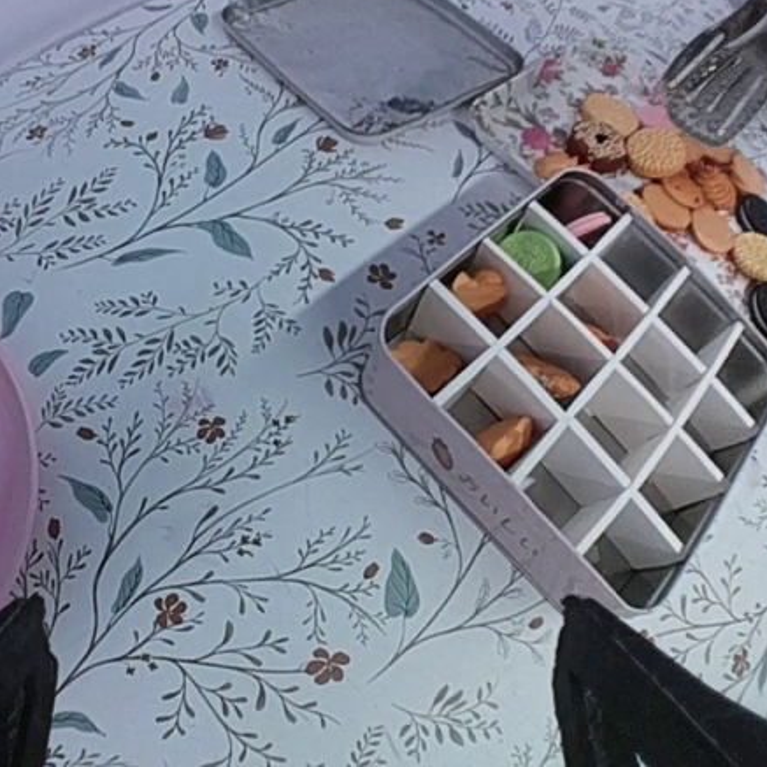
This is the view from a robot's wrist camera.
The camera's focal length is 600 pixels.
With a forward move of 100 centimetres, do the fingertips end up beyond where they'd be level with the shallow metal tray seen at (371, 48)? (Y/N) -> Y
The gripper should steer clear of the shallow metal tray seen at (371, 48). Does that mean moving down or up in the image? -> down
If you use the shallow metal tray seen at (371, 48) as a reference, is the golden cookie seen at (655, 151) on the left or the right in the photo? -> right
